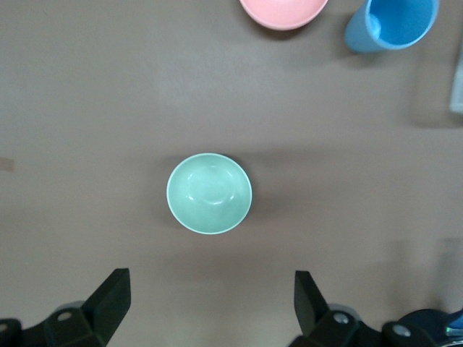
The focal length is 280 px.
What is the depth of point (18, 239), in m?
0.52
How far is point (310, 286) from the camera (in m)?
0.13
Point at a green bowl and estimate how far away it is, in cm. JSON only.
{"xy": [210, 191], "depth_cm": 49.3}
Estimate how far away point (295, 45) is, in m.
0.44
